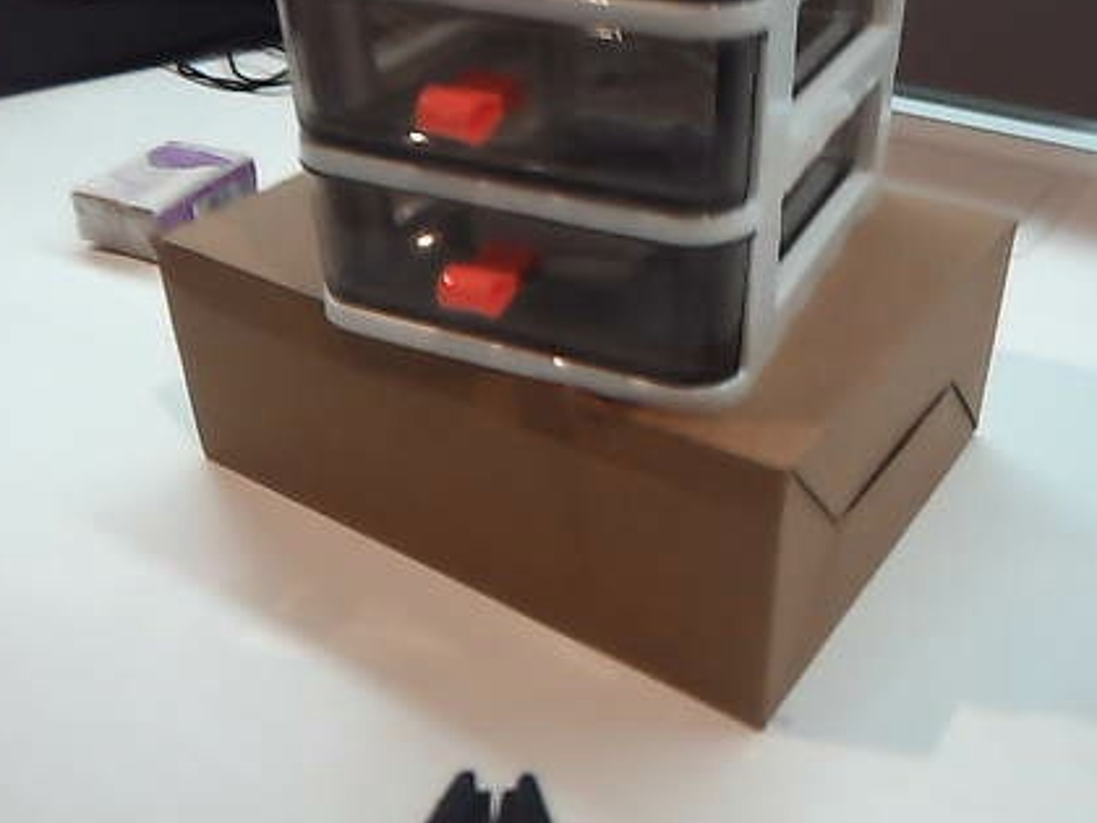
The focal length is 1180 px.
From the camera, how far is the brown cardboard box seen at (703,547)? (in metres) 0.311m
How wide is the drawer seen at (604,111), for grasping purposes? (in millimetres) 38mm
